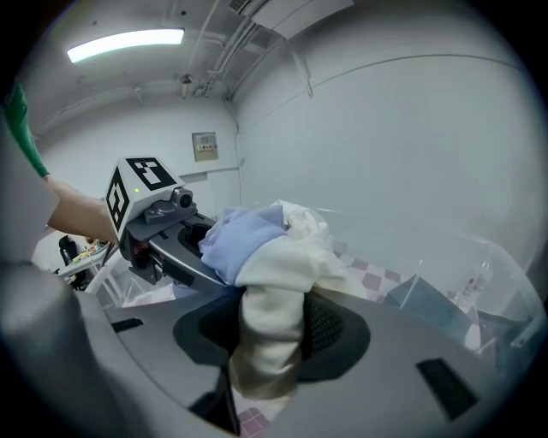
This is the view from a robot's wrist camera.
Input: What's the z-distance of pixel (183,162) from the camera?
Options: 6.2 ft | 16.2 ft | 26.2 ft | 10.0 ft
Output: 6.2 ft
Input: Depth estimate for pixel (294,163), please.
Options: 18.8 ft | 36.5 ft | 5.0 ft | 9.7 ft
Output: 5.0 ft
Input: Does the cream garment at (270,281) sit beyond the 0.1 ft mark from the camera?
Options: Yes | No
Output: Yes
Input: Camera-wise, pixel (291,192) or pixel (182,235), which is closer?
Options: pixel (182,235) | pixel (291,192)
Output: pixel (182,235)
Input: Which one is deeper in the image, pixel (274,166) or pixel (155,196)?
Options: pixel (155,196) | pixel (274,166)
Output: pixel (274,166)
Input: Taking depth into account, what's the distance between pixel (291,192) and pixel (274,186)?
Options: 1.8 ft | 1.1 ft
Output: 1.1 ft
